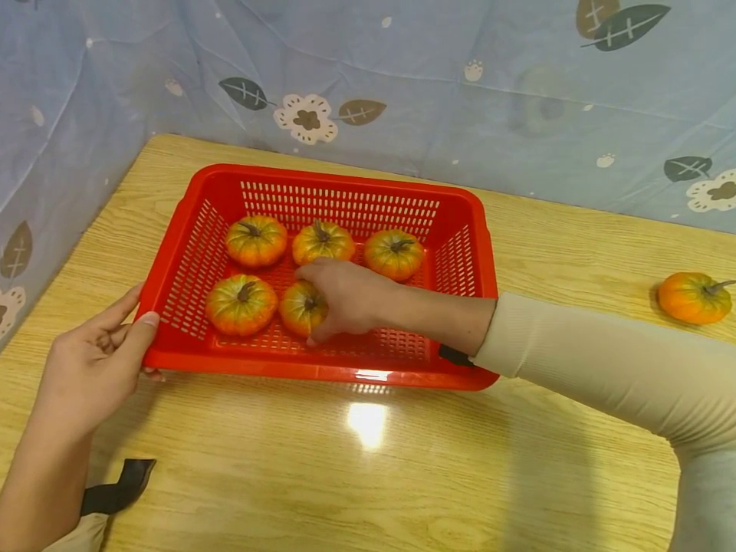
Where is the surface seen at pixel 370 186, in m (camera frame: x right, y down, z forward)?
(0.003, -0.123, 0.443)

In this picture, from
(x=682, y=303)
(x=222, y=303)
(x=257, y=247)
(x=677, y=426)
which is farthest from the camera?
(x=682, y=303)

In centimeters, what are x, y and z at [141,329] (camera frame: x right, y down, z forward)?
(-19.8, 5.2, 30.9)

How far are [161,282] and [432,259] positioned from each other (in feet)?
1.070

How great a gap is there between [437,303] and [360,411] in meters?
0.195

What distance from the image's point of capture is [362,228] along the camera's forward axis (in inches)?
19.50

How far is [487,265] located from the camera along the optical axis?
395 millimetres

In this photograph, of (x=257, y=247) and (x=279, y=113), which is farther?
(x=279, y=113)

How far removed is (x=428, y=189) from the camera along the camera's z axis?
44.2 cm

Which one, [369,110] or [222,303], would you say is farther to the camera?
[369,110]

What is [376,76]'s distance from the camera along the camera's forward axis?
448 mm

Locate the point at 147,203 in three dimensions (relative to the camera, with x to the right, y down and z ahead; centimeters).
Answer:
(-32.1, -11.7, 51.5)

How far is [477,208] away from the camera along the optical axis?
43.0 cm

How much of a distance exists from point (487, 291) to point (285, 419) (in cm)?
26.7

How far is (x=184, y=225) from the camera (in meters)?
0.378

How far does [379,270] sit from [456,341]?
0.183 metres

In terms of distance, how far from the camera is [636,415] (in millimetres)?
231

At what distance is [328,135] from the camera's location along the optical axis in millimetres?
539

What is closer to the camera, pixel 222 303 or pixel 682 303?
pixel 222 303

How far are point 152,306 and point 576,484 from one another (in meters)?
0.484

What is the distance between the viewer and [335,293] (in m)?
0.331

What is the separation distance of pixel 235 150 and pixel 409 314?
1.509 ft

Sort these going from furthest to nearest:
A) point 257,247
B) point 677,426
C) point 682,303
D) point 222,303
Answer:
point 682,303 → point 257,247 → point 222,303 → point 677,426
